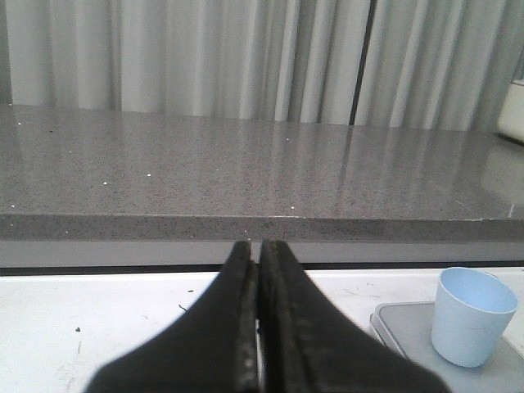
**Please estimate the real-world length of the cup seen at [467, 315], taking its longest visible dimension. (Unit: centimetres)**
I'd say 10.1 cm.

